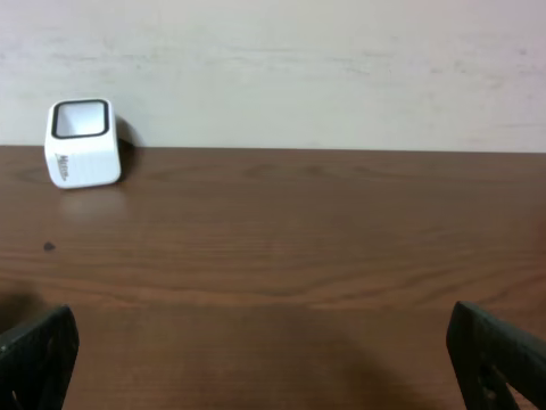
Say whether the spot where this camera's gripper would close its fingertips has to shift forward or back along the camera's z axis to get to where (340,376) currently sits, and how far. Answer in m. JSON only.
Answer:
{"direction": "forward", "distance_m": 0.169}

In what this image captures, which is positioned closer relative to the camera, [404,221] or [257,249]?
[257,249]

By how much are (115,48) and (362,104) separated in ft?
1.232

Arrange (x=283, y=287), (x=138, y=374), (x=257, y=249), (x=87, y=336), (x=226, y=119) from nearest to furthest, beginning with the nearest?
(x=138, y=374) < (x=87, y=336) < (x=283, y=287) < (x=257, y=249) < (x=226, y=119)

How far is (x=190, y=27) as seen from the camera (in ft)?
1.671

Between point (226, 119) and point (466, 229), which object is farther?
point (226, 119)

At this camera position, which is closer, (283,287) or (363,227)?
(283,287)

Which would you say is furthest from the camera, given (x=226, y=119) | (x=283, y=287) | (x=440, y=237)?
(x=226, y=119)

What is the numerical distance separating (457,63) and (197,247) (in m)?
0.462

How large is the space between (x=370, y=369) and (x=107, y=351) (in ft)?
0.640

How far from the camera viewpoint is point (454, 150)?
2.043 ft

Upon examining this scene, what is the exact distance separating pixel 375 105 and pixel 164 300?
43.4 centimetres

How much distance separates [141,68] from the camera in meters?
0.535

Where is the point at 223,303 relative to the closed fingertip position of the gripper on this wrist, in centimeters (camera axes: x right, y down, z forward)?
(-3.9, 5.1, 22.3)

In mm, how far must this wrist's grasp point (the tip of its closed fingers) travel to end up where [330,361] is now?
202

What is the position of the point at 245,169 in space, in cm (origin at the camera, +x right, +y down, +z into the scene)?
(-4.1, -5.3, 54.2)

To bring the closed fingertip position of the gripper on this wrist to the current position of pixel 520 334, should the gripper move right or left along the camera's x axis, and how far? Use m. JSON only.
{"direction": "right", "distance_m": 0.054}

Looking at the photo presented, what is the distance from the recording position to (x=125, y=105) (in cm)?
56.4

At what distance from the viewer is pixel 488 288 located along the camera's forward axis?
34.8cm

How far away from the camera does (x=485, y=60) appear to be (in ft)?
1.801

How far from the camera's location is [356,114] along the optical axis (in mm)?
584

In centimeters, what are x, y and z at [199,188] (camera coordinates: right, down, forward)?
(-9.8, -2.2, 49.0)

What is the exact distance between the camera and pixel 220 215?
435 millimetres

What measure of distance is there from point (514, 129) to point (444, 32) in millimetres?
208

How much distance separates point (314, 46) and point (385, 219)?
26.9 cm

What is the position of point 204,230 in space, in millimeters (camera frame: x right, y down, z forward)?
(-77, 28, 409)

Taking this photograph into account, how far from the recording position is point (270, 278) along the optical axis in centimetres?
34.7
